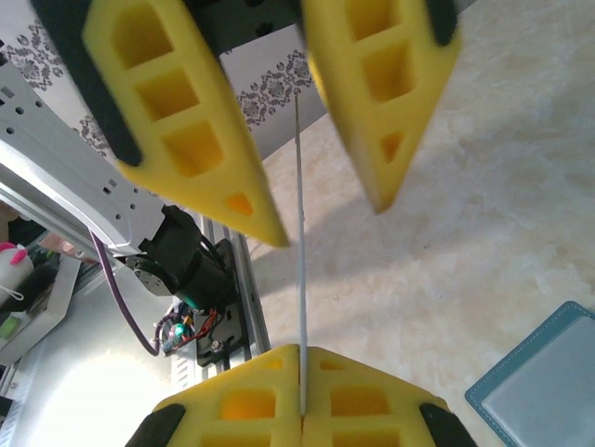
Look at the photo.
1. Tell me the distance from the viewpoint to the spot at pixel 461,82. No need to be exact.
around 20 inches
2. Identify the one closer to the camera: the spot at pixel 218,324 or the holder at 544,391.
the holder at 544,391
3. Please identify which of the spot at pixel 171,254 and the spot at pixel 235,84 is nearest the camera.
the spot at pixel 171,254
